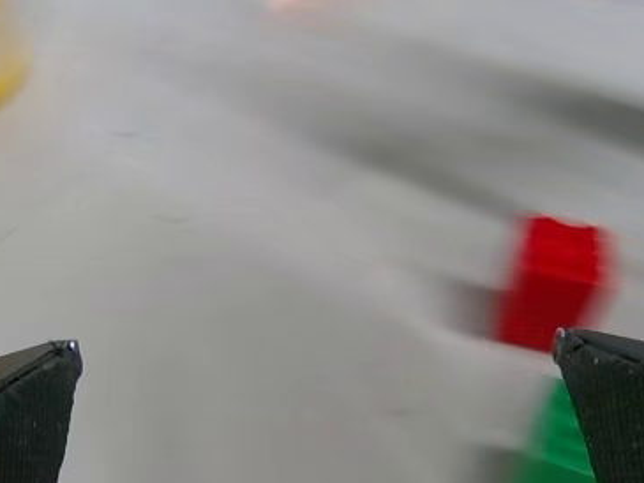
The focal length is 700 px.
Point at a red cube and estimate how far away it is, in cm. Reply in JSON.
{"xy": [560, 279], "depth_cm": 22.9}
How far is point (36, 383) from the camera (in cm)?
8.5
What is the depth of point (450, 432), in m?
0.229
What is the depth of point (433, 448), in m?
0.225
